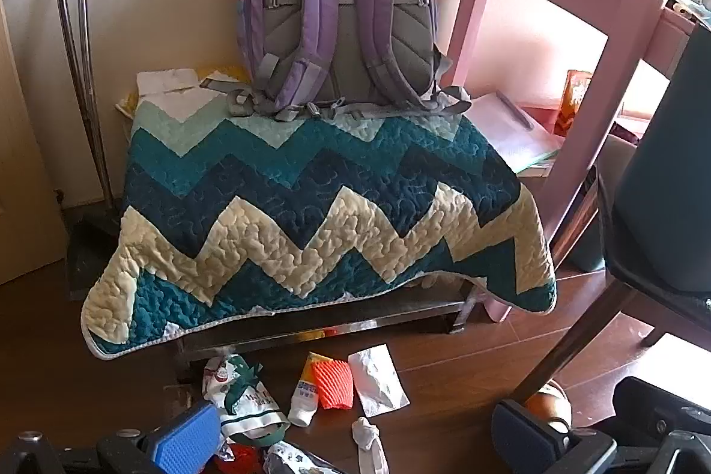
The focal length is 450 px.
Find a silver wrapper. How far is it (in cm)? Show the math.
Pixel: (377, 381)
Edges: (367, 348), (388, 413)
Apparent size = √((388 - 367)² + (413 - 348)²) = 68 px
Real size ≈ 12.8 cm
Distance from the camera = focal length · real size / apparent size = 450 · 12.8 / 68 = 84.7 cm
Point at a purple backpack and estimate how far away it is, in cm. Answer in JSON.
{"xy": [341, 6], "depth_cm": 64.5}
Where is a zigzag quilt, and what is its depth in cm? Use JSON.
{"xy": [314, 234], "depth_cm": 58.0}
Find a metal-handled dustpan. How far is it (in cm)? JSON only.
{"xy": [89, 256], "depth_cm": 89.8}
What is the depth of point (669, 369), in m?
1.005
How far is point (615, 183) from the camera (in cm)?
61.0
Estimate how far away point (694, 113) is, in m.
0.389
